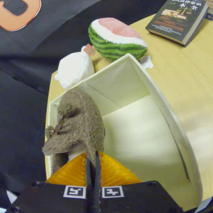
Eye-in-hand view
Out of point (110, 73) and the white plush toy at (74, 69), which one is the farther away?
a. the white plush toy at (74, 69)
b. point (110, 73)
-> a. the white plush toy at (74, 69)
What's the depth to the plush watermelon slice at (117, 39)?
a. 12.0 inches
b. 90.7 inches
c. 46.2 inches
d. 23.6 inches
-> a. 12.0 inches
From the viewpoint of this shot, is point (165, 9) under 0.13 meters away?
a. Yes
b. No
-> b. No
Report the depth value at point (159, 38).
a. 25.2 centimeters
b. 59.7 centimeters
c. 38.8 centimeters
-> c. 38.8 centimeters
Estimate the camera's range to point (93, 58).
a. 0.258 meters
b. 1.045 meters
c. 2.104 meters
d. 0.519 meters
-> d. 0.519 meters
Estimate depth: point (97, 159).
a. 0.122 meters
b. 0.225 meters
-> a. 0.122 meters
